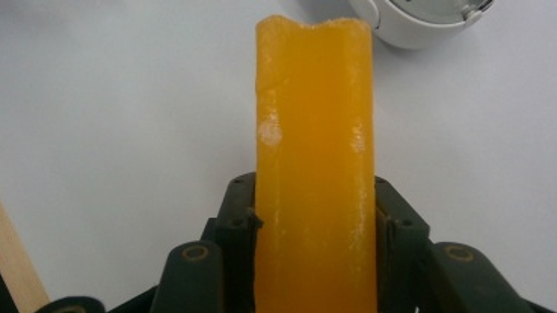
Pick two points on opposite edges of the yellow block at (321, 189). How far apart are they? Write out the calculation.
True size ≈ 2.8 cm
Opposite edges: (257, 189), (373, 189)
Apparent size = 373 - 257 = 116 px
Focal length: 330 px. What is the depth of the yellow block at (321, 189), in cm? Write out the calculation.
Depth = focal length × true size / apparent size = 330 × 2.8 / 116 = 8.0 cm
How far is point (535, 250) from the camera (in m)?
0.200
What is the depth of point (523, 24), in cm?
22.5
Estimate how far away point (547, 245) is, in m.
0.200
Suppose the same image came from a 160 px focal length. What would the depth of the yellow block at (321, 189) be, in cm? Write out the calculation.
Depth = focal length × true size / apparent size = 160 × 2.8 / 116 = 3.9 cm
